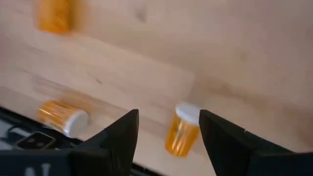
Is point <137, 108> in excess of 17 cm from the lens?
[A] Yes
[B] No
[A] Yes
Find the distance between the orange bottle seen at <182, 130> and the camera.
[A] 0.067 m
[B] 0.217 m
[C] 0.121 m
[B] 0.217 m
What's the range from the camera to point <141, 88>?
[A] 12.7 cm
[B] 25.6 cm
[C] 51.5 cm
[B] 25.6 cm
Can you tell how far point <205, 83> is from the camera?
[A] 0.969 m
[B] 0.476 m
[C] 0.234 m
[C] 0.234 m
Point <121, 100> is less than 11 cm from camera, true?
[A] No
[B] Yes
[A] No
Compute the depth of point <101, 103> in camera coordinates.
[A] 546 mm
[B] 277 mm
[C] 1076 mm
[B] 277 mm
